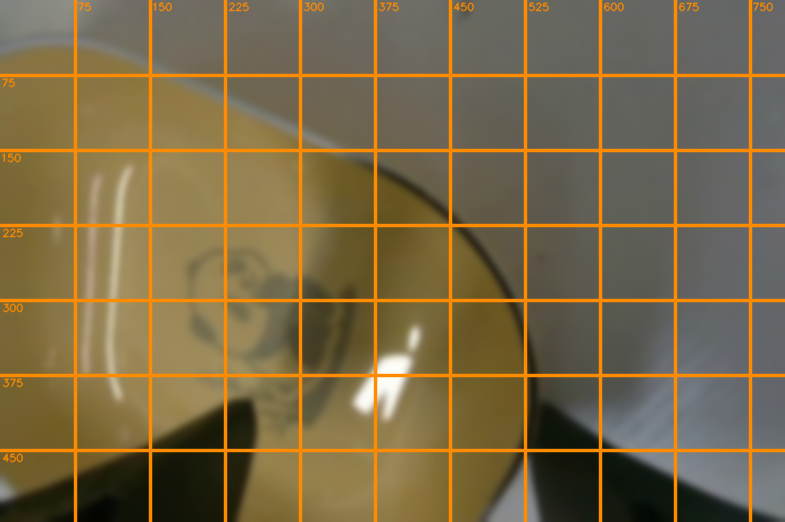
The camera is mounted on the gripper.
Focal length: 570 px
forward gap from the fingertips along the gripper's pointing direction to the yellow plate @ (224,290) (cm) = 3.3
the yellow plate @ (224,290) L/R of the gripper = left
